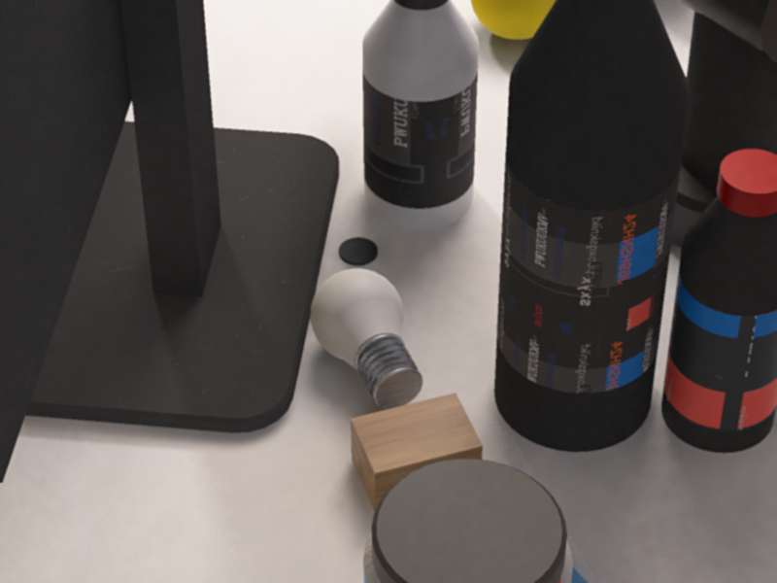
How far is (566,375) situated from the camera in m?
0.921

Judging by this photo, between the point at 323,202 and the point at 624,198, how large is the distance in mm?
259

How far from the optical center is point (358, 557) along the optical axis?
2.982ft

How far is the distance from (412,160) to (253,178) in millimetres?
97

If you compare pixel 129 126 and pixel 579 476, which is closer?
pixel 579 476

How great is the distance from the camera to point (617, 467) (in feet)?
3.109

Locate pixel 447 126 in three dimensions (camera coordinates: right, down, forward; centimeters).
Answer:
(3.0, -8.3, 102.7)

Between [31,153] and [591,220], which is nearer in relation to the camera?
[31,153]

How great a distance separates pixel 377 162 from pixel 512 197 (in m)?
0.184

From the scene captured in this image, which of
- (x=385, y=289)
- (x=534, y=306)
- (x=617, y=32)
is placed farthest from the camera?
(x=385, y=289)

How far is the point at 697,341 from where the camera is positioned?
91.4cm

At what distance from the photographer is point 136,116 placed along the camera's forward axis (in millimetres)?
943

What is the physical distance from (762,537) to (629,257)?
0.147 meters

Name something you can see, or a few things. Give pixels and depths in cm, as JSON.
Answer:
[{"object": "block", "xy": [410, 441], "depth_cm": 92.2}, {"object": "coin", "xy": [357, 251], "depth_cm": 105.5}]

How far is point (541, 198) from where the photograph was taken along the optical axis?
33.82 inches

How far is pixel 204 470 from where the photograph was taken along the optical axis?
0.947 m

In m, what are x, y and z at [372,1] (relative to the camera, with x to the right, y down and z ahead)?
(-0.010, -0.175, 1.223)

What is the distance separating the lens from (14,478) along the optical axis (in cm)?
94.4
